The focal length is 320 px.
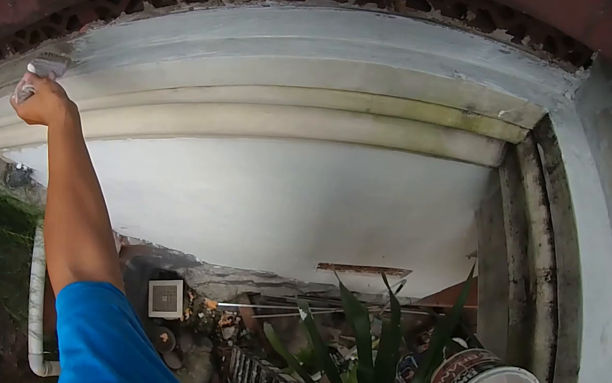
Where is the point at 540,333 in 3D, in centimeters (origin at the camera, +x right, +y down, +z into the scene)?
(41.7, 21.6, 40.4)

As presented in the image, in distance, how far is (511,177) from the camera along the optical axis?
0.62 m

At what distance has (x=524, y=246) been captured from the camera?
0.55 m

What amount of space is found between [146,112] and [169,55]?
8.79 inches

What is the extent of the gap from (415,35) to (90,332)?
1.834 ft

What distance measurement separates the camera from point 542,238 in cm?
45.6

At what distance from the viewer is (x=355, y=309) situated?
62.4 cm

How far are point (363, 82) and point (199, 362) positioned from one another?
2.81 meters

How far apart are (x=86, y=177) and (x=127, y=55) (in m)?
0.29

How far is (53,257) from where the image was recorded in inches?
10.03

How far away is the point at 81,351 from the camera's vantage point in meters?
0.18

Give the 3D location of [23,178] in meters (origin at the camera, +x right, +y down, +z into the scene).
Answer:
(-1.100, -0.097, 0.907)

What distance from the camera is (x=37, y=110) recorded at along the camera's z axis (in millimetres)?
315

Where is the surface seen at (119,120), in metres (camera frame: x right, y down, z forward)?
(-0.444, -0.188, 0.674)

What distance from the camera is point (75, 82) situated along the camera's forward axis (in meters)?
0.52

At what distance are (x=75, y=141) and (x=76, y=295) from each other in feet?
0.71

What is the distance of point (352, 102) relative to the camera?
566mm

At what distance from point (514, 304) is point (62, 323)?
0.75 metres
